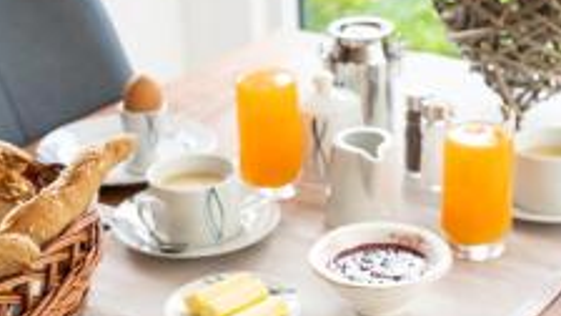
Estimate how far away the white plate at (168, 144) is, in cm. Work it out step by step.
Edges: (35, 149), (218, 149)
Actual span ≈ 26.7 cm
Span in pixels = 218 − 35 = 183 px
Focal length ≈ 1220 px
Depth = focal length × actual span ÷ span in pixels = 1220 × 26.7 ÷ 183 = 178.0 cm
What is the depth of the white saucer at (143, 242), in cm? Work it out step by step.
Edges: (106, 222), (279, 224)
Actual span ≈ 21.5 cm
Span in pixels = √((279 − 106)² + (224 − 222)²) = 173 px
Depth = focal length × actual span ÷ span in pixels = 1220 × 21.5 ÷ 173 = 151.6 cm
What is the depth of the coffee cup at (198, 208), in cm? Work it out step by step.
Edges: (137, 200), (244, 200)
Actual span ≈ 12.9 cm
Span in pixels = 244 − 137 = 107 px
Depth = focal length × actual span ÷ span in pixels = 1220 × 12.9 ÷ 107 = 147.1 cm
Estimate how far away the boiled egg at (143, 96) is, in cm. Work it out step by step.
Edges: (122, 98), (165, 98)
Actual span ≈ 5.9 cm
Span in pixels = 165 − 122 = 43 px
Depth = focal length × actual span ÷ span in pixels = 1220 × 5.9 ÷ 43 = 167.4 cm
